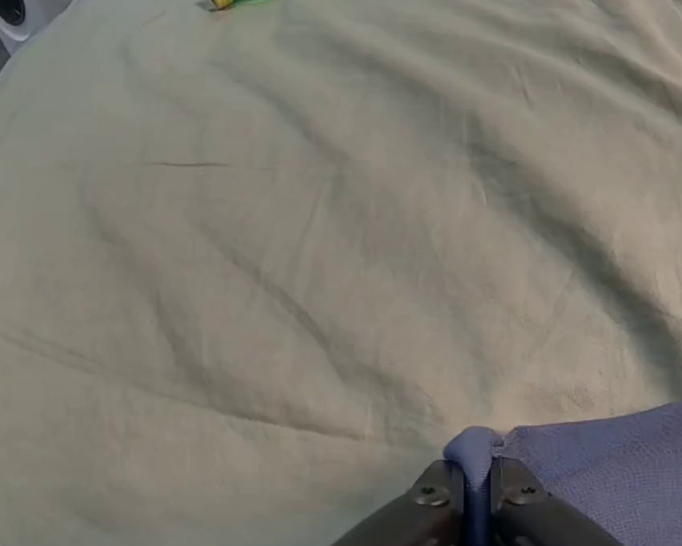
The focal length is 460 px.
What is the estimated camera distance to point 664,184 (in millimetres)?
150

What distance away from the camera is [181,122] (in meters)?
0.271

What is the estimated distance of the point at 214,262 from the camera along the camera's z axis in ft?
0.641

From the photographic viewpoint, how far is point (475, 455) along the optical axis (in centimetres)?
10.7

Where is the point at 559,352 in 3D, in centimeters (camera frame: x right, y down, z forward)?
(6.8, 2.6, 13.1)

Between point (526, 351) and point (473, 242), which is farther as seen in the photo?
point (473, 242)

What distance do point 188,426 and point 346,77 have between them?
0.641 feet

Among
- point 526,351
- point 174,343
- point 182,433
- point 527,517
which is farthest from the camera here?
point 174,343

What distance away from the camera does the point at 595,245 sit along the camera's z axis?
0.480 feet

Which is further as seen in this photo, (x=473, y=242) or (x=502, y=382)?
(x=473, y=242)

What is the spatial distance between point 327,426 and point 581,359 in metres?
0.084

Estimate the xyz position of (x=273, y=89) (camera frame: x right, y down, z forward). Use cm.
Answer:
(-4.5, -10.8, 26.1)

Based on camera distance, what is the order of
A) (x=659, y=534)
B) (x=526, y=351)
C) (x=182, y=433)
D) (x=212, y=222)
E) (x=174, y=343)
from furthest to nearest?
1. (x=212, y=222)
2. (x=174, y=343)
3. (x=182, y=433)
4. (x=526, y=351)
5. (x=659, y=534)

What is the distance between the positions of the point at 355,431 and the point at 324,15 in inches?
11.48

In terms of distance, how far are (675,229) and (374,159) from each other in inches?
5.19

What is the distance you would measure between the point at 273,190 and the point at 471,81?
0.115m

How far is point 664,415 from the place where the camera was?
107mm

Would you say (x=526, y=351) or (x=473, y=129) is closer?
(x=526, y=351)

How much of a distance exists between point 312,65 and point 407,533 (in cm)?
26.0

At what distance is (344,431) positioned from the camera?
14.1 centimetres

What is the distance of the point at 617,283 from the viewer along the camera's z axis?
136 millimetres

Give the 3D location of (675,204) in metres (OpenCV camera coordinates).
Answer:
(0.130, -0.028, 0.144)

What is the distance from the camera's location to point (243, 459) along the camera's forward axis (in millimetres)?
146
